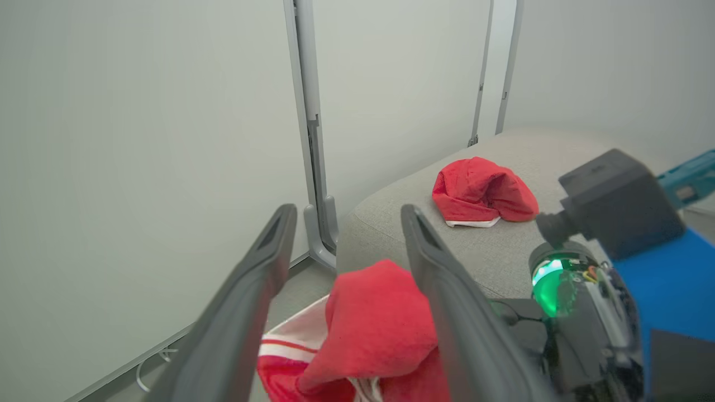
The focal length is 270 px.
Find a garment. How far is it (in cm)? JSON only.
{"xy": [482, 194], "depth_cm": 45.1}
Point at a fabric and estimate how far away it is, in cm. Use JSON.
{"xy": [492, 250], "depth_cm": 41.8}
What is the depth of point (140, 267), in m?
0.54
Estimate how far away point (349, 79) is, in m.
0.79
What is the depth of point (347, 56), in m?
0.76
